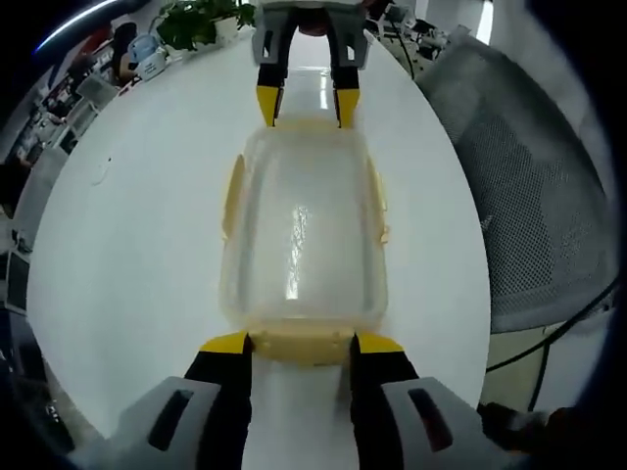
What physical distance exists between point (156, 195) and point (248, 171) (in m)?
0.130

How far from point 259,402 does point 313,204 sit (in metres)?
0.168

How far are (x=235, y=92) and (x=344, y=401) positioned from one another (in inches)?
16.63

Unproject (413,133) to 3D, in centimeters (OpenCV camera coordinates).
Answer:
(13.2, -13.2, 21.7)

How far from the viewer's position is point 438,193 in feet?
0.600

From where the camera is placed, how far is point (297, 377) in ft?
0.423

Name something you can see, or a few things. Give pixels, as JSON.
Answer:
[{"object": "grey mesh chair", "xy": [529, 196]}, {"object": "potted plant", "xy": [196, 22]}, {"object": "clear plastic container", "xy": [302, 235]}, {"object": "white table", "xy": [127, 245]}]

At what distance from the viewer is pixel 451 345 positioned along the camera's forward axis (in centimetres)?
12.9

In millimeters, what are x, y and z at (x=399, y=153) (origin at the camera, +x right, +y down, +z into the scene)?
(99, -94, 202)

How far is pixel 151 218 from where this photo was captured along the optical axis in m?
0.184

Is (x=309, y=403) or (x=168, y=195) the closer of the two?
(x=309, y=403)

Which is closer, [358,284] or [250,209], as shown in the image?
[358,284]

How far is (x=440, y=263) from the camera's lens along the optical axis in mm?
156

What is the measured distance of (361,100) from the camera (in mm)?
244

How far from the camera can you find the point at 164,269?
6.38 inches

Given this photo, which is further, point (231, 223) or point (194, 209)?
point (194, 209)

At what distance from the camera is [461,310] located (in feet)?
0.457

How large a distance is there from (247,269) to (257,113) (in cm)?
21.2
